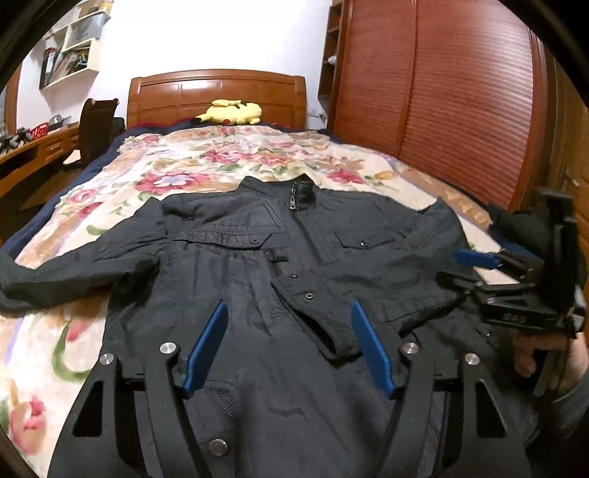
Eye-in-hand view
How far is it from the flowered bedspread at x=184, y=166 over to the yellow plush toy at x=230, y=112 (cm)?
Approximately 90.3 cm.
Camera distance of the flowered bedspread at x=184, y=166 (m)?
It's roughly 0.653 m from the lens.
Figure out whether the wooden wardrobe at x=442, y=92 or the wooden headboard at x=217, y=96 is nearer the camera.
That's the wooden wardrobe.
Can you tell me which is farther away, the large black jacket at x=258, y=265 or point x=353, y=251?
I'd go with point x=353, y=251.
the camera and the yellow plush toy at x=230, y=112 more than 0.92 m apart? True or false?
True
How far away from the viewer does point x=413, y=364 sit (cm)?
I'd estimate 6.2 cm.
